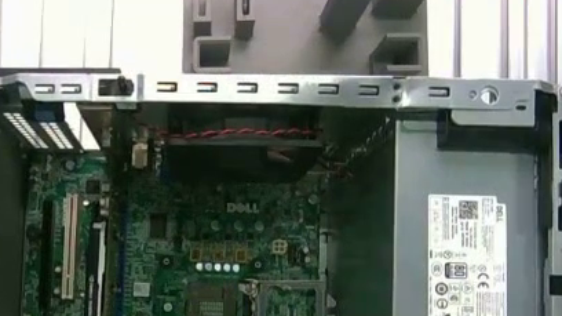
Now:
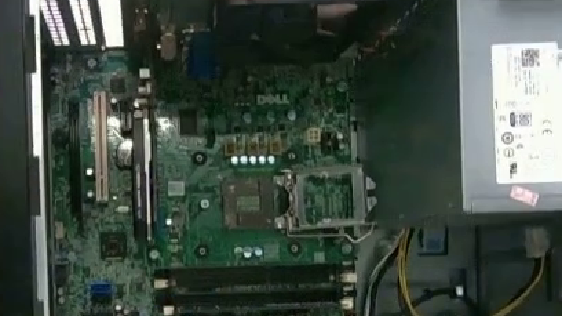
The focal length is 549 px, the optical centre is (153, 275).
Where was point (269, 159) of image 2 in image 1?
[234, 267]
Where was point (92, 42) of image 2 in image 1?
[69, 147]
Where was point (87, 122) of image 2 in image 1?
[61, 220]
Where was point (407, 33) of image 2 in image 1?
[362, 164]
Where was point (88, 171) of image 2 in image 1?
[57, 268]
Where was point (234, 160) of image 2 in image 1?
[199, 266]
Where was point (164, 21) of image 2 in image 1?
[133, 135]
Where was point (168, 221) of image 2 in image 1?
out of view
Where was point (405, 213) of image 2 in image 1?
out of view
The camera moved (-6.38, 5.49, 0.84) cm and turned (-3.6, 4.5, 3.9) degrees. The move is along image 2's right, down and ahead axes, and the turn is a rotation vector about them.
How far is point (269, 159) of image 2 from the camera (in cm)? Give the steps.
Same point in image 1: (234, 267)
Lens distortion: small
Corrected for the turn = (234, 267) rotated by (3.6, -4.5, -3.9) degrees = (189, 229)
Shift in x = 189 - 269 = -80 px
Pixels from centre = 189 - 153 = 36 px
Depth = (focal length * move right - pixels from centre * move ahead) / shift = (549 * (-6.38) - 36 * 0.84) / (-80) = (-3502.62 - 30.24) / (-80) = -3532.86 / (-80) = 44.2 cm
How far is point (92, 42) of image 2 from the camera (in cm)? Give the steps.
Same point in image 1: (69, 147)
Lens distortion: small
Corrected for the turn = (69, 147) rotated by (3.6, -4.5, -3.9) degrees = (12, 115)
Shift in x = 12 - 92 = -80 px
Pixels from centre = 12 - 153 = -141 px
Depth = (focal length * move right - pixels from centre * move ahead) / shift = (549 * (-6.38) - (-141) * 0.84) / (-80) = (-3502.62 - (-118.44)) / (-80) = -3384.18 / (-80) = 42.3 cm
